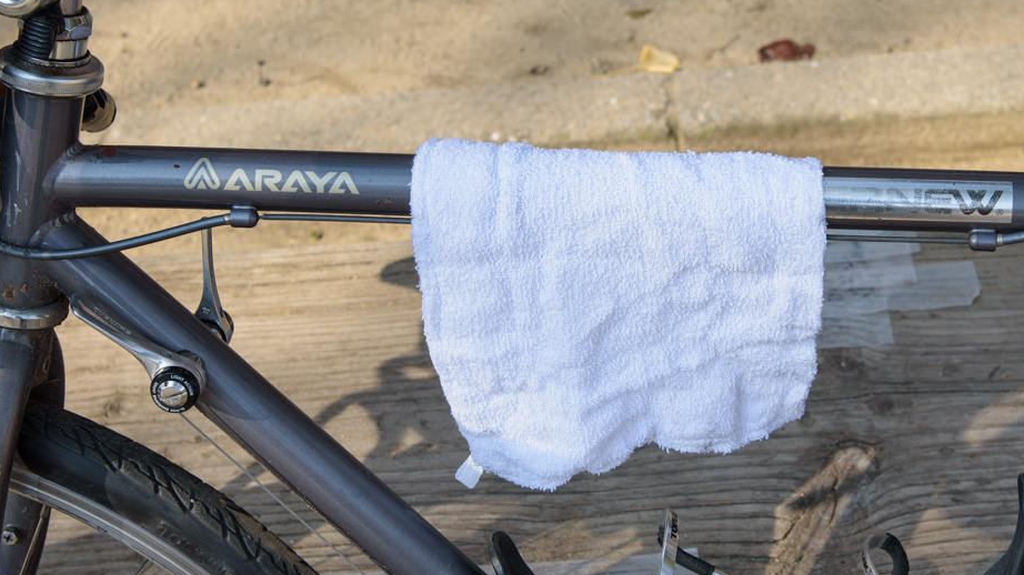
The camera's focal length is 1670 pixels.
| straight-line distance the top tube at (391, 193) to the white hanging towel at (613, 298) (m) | 0.116 |
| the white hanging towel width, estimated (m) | 0.189 |
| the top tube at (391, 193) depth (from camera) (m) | 0.783 |
